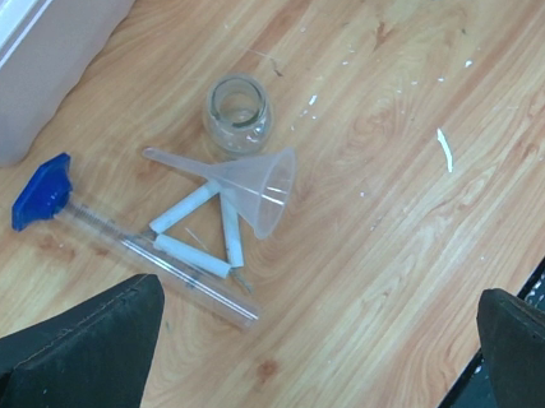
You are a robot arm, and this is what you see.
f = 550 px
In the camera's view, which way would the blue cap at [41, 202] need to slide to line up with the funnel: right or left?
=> Right.
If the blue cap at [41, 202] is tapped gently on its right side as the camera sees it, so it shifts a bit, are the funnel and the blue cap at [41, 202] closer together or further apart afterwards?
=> Further apart.
